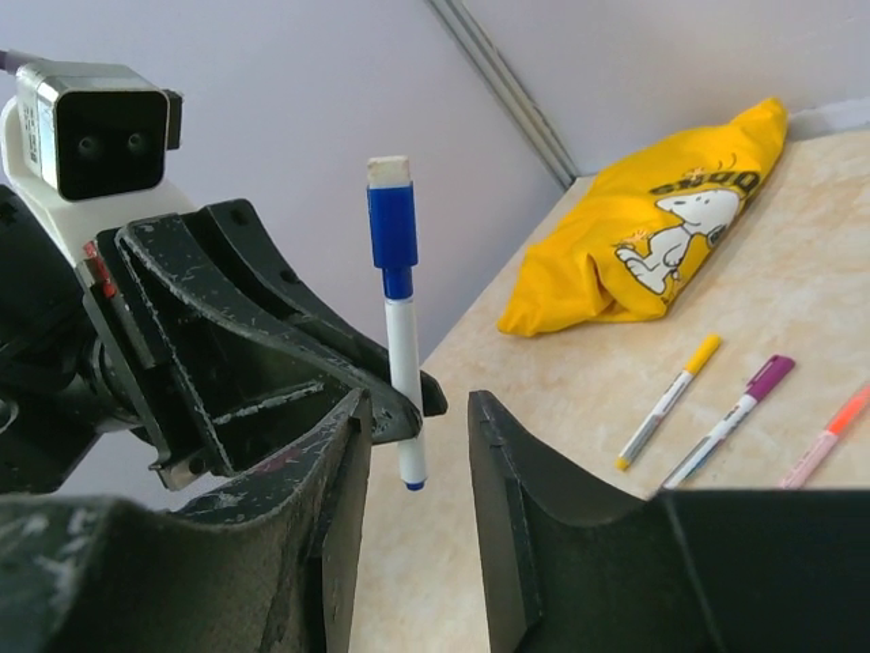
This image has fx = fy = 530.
If paint floods the photo upward from the bottom, does the yellow-capped pen at pixel column 711, row 343 stay clear of it longer than the orange-red pen at pixel column 825, row 441? yes
Swinging the camera left or right: which one points it more away from the yellow-capped pen at pixel column 711, row 343? left
To get the orange-red pen at pixel column 825, row 441 more centred, should the arm rotate the camera a bit left? no
